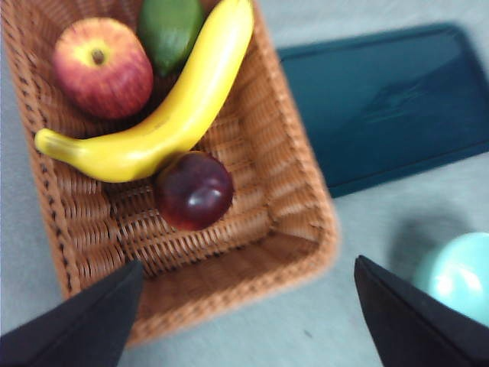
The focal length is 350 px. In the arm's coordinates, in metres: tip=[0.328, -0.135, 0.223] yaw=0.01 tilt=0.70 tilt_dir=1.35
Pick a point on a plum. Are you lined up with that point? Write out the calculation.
Plum: at (195, 190)
Where the gripper would land if it went straight down: (216, 283)
Offset right in the image ≈ -0.019 m
Offset up in the image ≈ 0.062 m
Image right, in the arm's axes = (cos(yaw), sin(yaw)) = (cos(0.01), sin(0.01)) = (1.000, 0.010)
Image up, in the arm's axes = (-sin(yaw), cos(yaw)) = (-0.010, 1.000)
Move = offset right · image right + offset up · image up = -0.019 · (1.000, 0.010) + 0.062 · (-0.010, 1.000) = (-0.020, 0.062) m
New position = tip + move = (0.328, -0.135) + (-0.020, 0.062) = (0.308, -0.073) m
Length of the move = √((-0.020)² + 0.062²) = 0.065 m
Lined up (within 0.02 m)? 0.065 ≥ 0.02, so no
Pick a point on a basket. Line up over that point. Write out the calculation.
Basket: at (306, 230)
Where the gripper would land if it went straight down: (216, 283)
Offset right in the image ≈ 0.070 m
Offset up in the image ≈ 0.041 m
Image right, in the arm's axes = (cos(yaw), sin(yaw)) = (cos(0.01), sin(0.01)) = (1.000, 0.010)
Image up, in the arm's axes = (-sin(yaw), cos(yaw)) = (-0.010, 1.000)
Move = offset right · image right + offset up · image up = 0.070 · (1.000, 0.010) + 0.041 · (-0.010, 1.000) = (0.070, 0.042) m
New position = tip + move = (0.328, -0.135) + (0.070, 0.042) = (0.398, -0.093) m
Length of the move = √(0.070² + 0.042²) = 0.082 m
Already lined up (within 0.02 m)? 0.082 ≥ 0.02, so no
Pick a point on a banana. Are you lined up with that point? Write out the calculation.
Banana: at (169, 115)
Where the gripper would land if it went straight down: (216, 283)
Offset right in the image ≈ -0.042 m
Offset up in the image ≈ 0.128 m
Image right, in the arm's axes = (cos(yaw), sin(yaw)) = (cos(0.01), sin(0.01)) = (1.000, 0.010)
Image up, in the arm's axes = (-sin(yaw), cos(yaw)) = (-0.010, 1.000)
Move = offset right · image right + offset up · image up = -0.042 · (1.000, 0.010) + 0.128 · (-0.010, 1.000) = (-0.043, 0.128) m
New position = tip + move = (0.328, -0.135) + (-0.043, 0.128) = (0.285, -0.007) m
Length of the move = √((-0.043)² + 0.128²) = 0.135 m
Lined up (within 0.02 m)? 0.135 ≥ 0.02, so no
